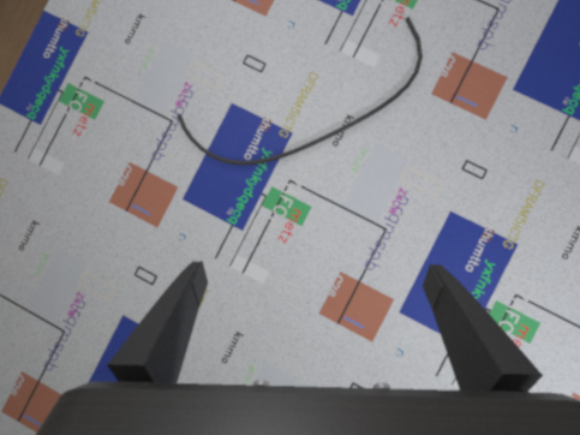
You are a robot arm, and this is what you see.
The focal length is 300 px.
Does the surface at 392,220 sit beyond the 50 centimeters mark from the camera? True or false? False.
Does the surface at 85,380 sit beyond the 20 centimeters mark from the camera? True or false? True.
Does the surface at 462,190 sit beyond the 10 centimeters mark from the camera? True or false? True.
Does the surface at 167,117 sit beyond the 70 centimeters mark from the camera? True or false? False.
